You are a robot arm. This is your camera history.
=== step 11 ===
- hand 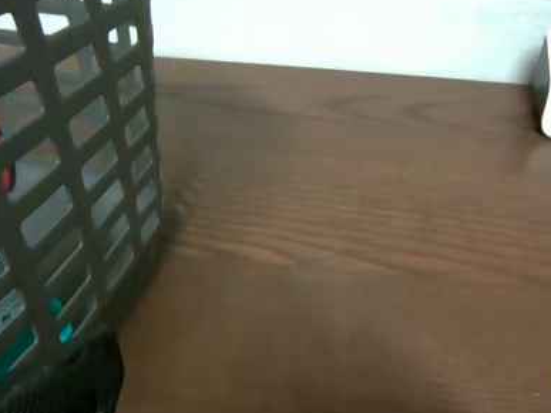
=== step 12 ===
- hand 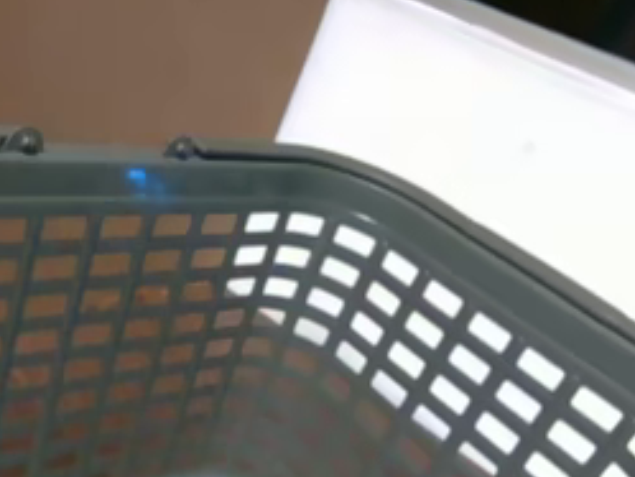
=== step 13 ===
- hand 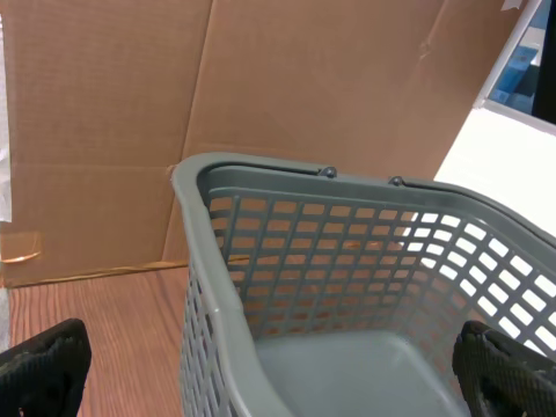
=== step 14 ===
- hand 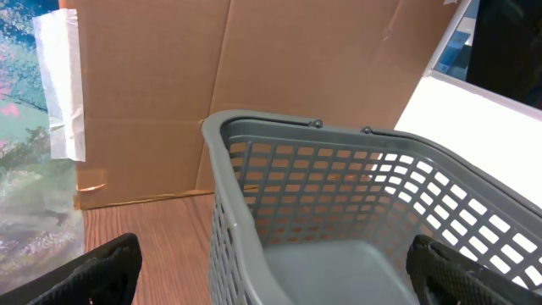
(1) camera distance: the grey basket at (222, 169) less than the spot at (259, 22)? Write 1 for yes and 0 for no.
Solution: 1
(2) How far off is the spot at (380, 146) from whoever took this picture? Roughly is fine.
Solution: From where the picture was taken, the spot at (380, 146) is about 45 cm away.
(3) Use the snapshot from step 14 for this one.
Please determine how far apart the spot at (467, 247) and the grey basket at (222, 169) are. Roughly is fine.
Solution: The distance separating the spot at (467, 247) and the grey basket at (222, 169) is roughly 41 cm.
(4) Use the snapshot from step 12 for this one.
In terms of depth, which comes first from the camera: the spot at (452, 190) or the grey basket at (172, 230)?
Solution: Comparing the spot at (452, 190) and the grey basket at (172, 230), the smaller distance from the camera belongs to the grey basket at (172, 230).
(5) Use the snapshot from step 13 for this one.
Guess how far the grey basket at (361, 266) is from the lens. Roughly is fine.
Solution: Measured from the camera, the grey basket at (361, 266) is 48 cm away.
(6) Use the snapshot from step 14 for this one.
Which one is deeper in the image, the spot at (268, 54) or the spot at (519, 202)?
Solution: From the camera's viewpoint, the farther of the spot at (519, 202) and the spot at (268, 54) is the spot at (268, 54).
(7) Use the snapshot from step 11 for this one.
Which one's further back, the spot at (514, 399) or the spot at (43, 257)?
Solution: For the spot at (514, 399) versus the spot at (43, 257), the deeper object is the spot at (514, 399).
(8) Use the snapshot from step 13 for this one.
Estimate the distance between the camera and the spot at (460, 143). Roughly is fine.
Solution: The depth of the spot at (460, 143) is 80 cm.
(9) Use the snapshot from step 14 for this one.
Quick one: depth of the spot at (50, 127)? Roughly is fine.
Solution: Measured from the camera, the spot at (50, 127) is 42 cm away.
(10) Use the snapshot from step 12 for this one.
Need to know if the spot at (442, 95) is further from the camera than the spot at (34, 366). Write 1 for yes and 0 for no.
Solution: 1
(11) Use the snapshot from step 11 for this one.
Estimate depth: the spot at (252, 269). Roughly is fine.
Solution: The spot at (252, 269) sits 33 cm from the camera.
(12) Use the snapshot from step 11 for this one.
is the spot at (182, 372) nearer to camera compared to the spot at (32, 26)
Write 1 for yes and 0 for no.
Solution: 0
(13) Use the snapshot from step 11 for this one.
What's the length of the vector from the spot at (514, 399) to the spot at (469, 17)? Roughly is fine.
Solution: The segment joining the spot at (514, 399) and the spot at (469, 17) has a length of 44 cm.
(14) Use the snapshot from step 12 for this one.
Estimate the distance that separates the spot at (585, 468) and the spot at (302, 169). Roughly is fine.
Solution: Going straight from the spot at (585, 468) to the spot at (302, 169) covers 22 cm.
